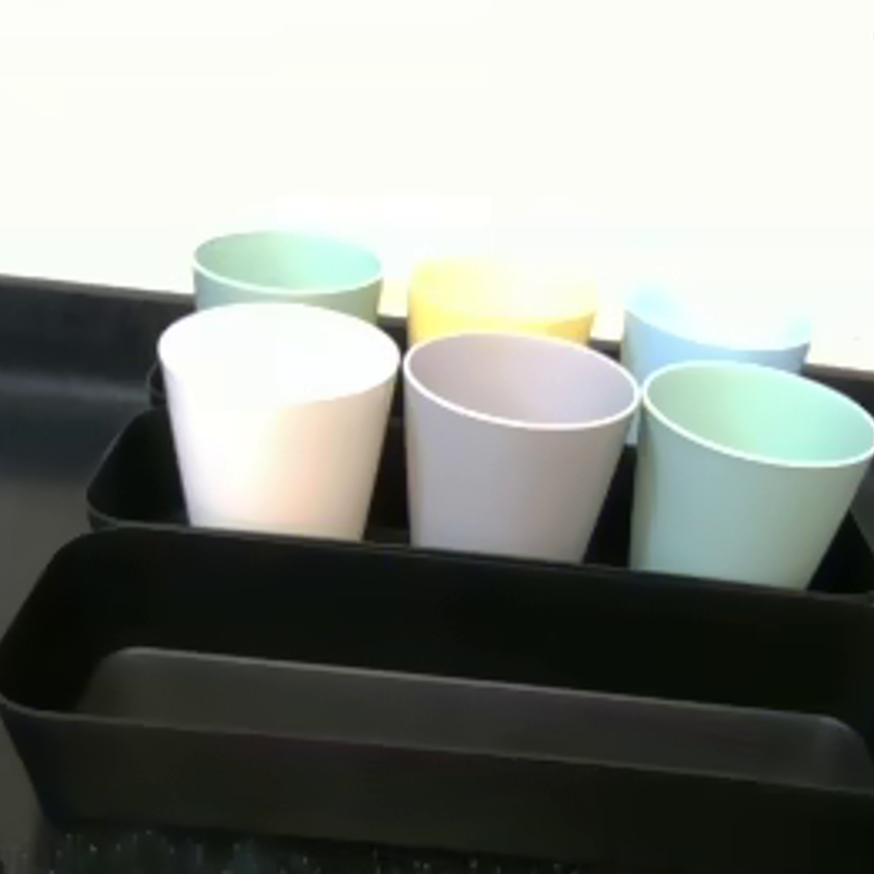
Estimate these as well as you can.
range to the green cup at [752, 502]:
32.7 cm
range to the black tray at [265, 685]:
33.7 cm
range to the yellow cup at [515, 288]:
43.2 cm
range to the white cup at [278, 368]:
36.8 cm
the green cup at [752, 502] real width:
6.6 cm
